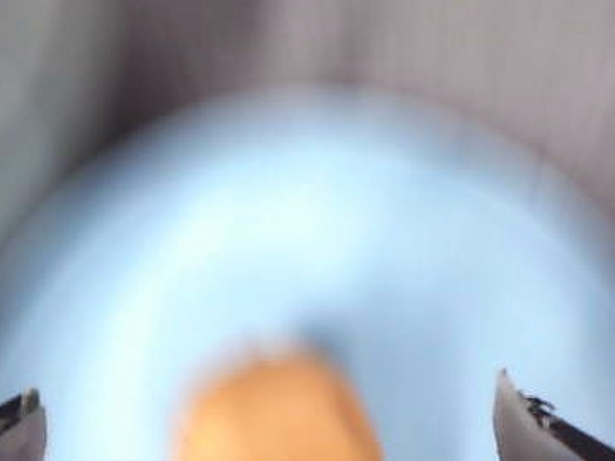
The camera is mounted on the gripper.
Q1. How far apart are pixel 213,116 and pixel 569,191 in real space, point to point in cm?
A1. Roughly 11.1 cm in a straight line.

Q2. Does pixel 213,116 sit beyond the 50 cm mark from the camera?
A2. Nope.

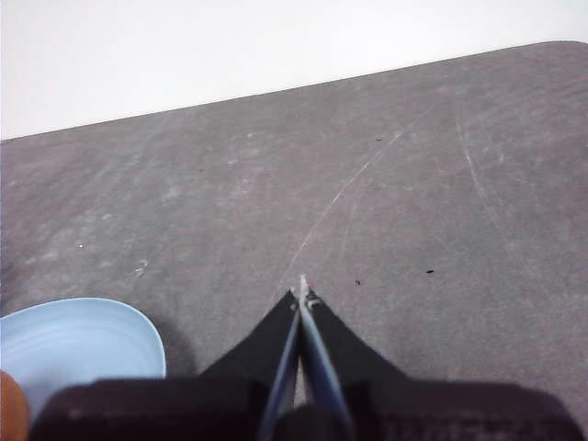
Q3. How far apart are pixel 126,34 and pixel 183,204 in real space, point to point in cm?
A3. Roughly 42.5 cm in a straight line.

Q4. Does pixel 270,104 sit beyond the 31 cm mark from the camera?
A4. Yep.

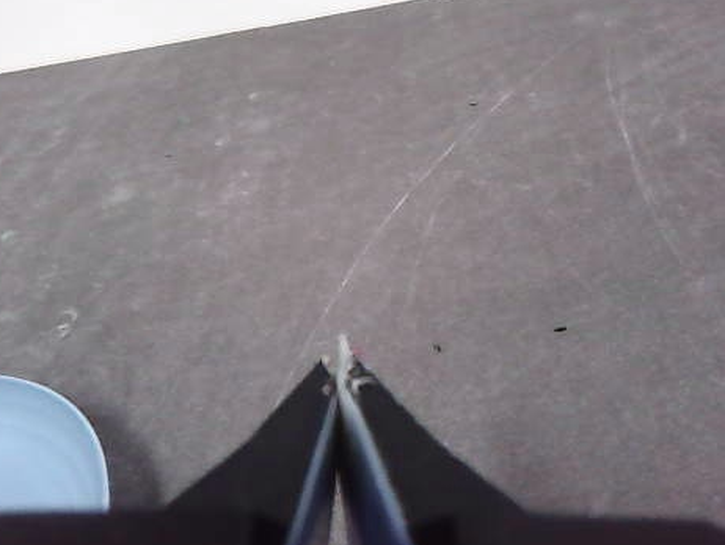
Q5. How far apart are pixel 336,7 and pixel 174,73 in real space, point to point in cm?
A5. Roughly 19.4 cm in a straight line.

Q6. Does pixel 502,95 sit beyond the 72 cm mark from the camera?
A6. Nope.

